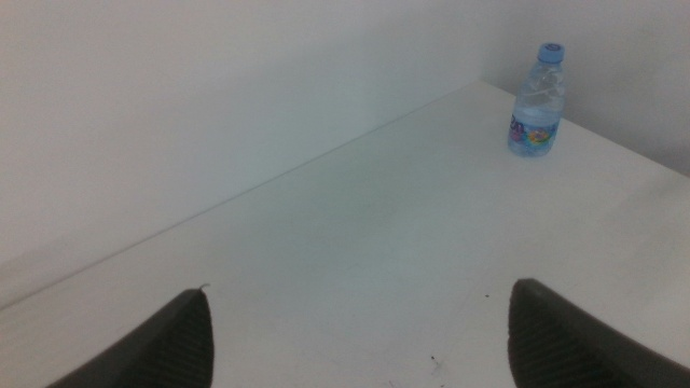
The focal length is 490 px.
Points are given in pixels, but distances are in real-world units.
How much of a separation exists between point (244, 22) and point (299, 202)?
25.0 cm

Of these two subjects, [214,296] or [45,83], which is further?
[214,296]

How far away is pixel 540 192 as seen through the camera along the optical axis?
66.0 centimetres

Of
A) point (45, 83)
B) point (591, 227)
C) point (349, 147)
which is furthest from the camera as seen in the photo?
point (349, 147)

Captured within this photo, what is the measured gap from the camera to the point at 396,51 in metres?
0.748

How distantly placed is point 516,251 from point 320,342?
10.09 inches

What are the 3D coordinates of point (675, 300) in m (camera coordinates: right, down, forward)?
(0.351, 0.113, 0.521)

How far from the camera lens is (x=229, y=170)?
0.676 meters

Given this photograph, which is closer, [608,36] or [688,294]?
[688,294]

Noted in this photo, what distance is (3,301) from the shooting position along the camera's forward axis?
0.579m

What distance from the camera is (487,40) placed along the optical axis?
86.8cm

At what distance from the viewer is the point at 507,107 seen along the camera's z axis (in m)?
0.824

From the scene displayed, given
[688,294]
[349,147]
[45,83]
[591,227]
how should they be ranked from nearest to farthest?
1. [45,83]
2. [688,294]
3. [591,227]
4. [349,147]

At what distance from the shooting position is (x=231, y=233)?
655mm

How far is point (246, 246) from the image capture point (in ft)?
2.086

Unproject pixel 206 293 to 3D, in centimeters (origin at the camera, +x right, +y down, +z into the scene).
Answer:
(-16.4, 11.9, 58.0)

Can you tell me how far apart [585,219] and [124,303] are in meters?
0.571

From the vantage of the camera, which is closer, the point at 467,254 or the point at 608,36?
the point at 467,254

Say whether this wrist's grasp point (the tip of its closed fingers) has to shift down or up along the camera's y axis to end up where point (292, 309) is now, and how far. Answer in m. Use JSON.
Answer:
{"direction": "down", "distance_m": 0.101}

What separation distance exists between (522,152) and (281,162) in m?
0.355

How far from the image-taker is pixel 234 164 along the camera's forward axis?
0.675 meters

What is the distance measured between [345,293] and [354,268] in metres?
0.038

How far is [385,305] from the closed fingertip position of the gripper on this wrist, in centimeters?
43.9

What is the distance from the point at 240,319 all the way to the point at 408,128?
416mm

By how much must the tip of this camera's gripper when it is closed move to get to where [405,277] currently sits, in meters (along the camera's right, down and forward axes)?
(0.067, 0.067, 0.454)

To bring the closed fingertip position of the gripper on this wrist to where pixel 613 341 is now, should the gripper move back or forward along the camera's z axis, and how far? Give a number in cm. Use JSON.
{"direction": "back", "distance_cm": 3.3}

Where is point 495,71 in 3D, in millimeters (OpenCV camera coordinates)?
(284, -231, 928)
